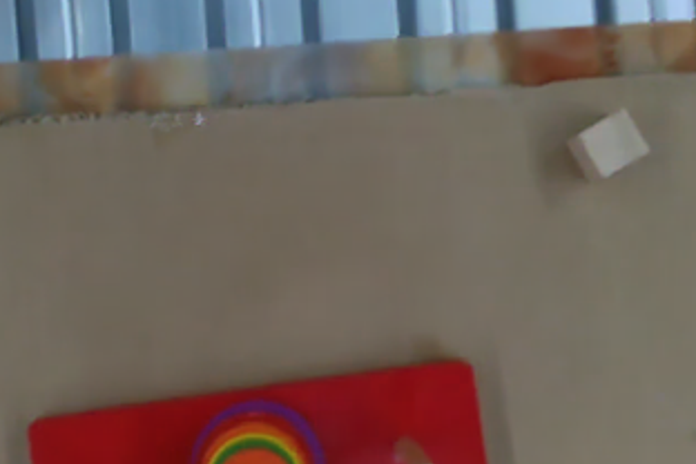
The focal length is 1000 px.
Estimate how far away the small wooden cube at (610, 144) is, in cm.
37.3
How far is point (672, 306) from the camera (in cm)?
40.7
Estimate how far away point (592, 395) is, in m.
0.408
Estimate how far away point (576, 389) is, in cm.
40.8
